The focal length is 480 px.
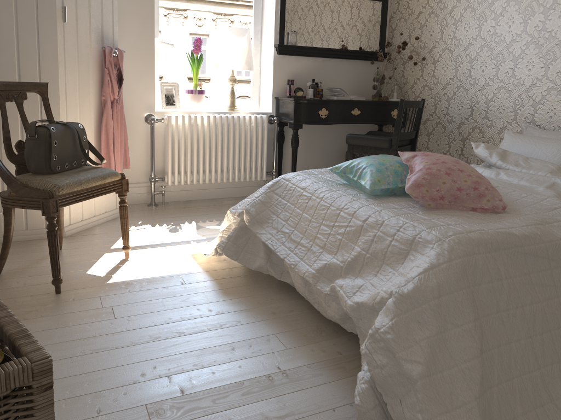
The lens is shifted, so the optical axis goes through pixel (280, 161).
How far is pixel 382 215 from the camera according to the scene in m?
1.65

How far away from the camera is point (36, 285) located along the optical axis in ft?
7.05

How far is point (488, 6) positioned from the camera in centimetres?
336

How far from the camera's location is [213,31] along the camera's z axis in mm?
3933

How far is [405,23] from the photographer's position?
4149 millimetres

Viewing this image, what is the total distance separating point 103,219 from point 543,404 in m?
2.62

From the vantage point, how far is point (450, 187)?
1.71 meters

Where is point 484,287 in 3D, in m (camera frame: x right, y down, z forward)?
(0.56, 0.35, 1.33)

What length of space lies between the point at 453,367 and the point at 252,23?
340cm

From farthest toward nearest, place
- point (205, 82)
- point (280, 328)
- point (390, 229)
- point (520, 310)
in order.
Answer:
point (205, 82) → point (280, 328) → point (390, 229) → point (520, 310)

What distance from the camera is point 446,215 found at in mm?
1626

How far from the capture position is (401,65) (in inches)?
166

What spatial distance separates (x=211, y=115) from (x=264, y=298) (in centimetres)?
187

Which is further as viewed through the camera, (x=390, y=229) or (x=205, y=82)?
(x=205, y=82)

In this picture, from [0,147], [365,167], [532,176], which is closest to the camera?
[365,167]

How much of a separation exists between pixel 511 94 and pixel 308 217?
78.8 inches

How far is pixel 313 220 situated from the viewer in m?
1.95

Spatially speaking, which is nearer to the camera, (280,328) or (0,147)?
(280,328)

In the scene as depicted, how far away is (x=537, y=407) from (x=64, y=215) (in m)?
2.50

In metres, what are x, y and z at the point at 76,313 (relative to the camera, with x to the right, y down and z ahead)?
(-0.81, 0.60, 1.91)

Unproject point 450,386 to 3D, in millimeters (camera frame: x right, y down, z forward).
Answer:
(398, 529, 1132)

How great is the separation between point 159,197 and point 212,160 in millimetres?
497
